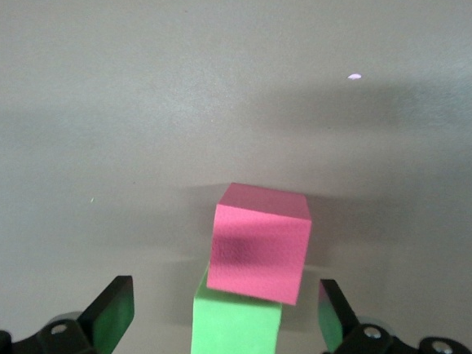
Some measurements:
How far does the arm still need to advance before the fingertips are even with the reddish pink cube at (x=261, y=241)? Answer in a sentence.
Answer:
Projected onto the approach axis, the distance from the fingertips to the reddish pink cube at (x=261, y=241) comes to 3.7 cm.
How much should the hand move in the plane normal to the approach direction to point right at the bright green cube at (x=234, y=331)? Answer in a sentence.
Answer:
The alignment correction needed for the bright green cube at (x=234, y=331) in the gripper's own frame is 0.2 cm right and 4.9 cm down.
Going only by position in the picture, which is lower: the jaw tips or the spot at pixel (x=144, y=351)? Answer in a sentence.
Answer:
The spot at pixel (x=144, y=351) is lower in the picture.
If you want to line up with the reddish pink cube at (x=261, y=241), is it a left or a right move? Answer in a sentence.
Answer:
Aligning the TCP with the reddish pink cube at (x=261, y=241) requires a shift to the right.
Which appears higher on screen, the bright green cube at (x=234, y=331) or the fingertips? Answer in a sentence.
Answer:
The fingertips are higher in the picture.
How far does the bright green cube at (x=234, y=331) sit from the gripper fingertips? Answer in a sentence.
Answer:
The gap between the jaw tips and the bright green cube at (x=234, y=331) is about 6.9 cm.
